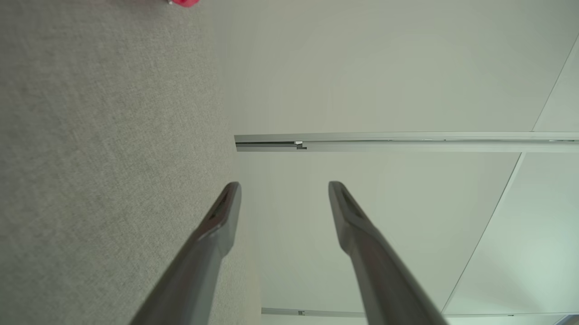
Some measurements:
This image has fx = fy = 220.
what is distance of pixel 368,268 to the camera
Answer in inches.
2.6
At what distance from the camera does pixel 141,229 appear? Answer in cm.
15.8
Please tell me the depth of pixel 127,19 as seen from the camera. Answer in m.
0.150
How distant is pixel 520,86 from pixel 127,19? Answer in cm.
97.2
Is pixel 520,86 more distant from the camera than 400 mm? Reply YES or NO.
YES
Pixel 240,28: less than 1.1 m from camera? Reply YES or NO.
YES
